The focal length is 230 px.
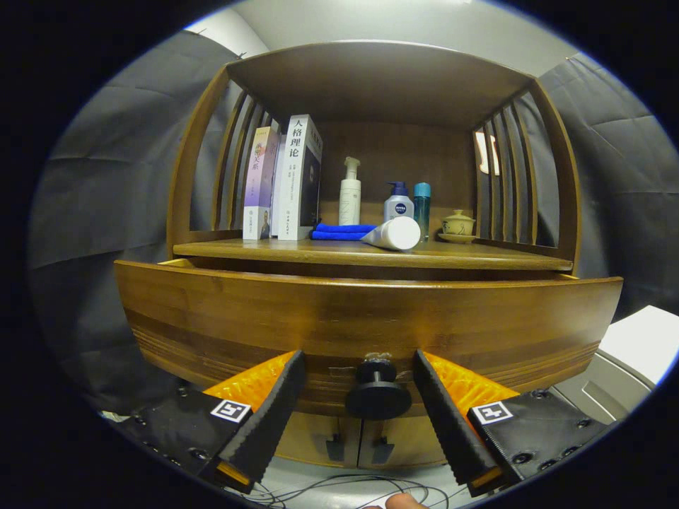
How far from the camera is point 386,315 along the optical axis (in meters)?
0.133

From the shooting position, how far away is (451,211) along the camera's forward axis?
0.537m

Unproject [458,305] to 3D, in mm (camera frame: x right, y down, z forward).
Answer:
(73, 36, 127)

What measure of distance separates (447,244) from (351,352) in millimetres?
357

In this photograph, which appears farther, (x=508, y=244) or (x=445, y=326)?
(x=508, y=244)

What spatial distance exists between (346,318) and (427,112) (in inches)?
23.04

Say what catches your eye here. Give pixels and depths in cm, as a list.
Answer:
- lidded cup (458, 225): 44.6 cm
- countertop (305, 253): 24.1 cm

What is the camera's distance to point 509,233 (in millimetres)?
367

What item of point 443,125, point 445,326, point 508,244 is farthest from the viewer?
point 443,125

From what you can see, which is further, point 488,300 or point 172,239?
point 172,239

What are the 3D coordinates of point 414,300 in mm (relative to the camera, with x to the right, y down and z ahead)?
(44, 32, 130)

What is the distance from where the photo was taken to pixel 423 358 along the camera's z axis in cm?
12.0

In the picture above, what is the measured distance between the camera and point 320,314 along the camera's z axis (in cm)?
13.8

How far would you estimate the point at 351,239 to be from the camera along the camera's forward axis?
16.14 inches

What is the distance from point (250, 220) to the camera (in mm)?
378

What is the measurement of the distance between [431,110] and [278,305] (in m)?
0.587

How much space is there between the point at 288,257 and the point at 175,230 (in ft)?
0.607

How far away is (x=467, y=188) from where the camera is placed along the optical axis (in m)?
0.523
